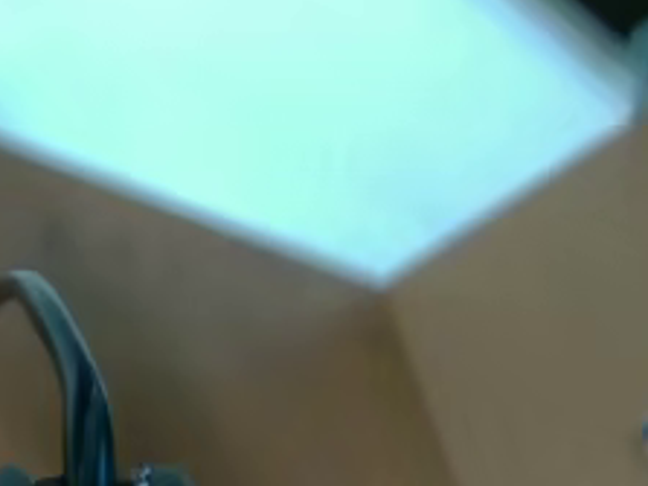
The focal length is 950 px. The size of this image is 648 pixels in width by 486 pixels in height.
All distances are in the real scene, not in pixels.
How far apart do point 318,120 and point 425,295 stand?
1.138 ft

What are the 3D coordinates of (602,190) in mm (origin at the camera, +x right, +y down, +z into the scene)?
(287, -58, 1104)

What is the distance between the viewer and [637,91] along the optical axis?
108.5 centimetres

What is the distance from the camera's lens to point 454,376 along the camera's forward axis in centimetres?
116.2

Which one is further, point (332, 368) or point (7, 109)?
point (332, 368)

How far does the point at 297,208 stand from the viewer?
105.0cm

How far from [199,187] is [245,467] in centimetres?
28.3

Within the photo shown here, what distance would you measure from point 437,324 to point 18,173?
1.907 feet

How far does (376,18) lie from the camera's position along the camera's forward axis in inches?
33.30

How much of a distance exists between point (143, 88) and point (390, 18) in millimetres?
224

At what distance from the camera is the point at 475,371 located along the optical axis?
45.10 inches

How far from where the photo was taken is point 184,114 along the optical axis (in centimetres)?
85.9

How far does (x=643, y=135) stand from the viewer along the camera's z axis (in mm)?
1091

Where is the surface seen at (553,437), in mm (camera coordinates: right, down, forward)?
(227, 200, 1078)

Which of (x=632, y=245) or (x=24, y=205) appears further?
(x=632, y=245)

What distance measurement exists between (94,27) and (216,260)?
12.24 inches

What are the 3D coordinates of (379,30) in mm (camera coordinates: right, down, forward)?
(45, -188, 862)

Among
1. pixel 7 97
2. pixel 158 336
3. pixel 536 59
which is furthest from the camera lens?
pixel 536 59

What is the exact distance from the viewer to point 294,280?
1076mm

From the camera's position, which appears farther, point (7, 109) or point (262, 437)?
point (262, 437)

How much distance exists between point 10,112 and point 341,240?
0.476 metres

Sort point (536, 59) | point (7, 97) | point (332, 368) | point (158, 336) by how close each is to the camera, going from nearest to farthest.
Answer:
1. point (7, 97)
2. point (158, 336)
3. point (536, 59)
4. point (332, 368)

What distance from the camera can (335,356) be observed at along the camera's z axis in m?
1.060
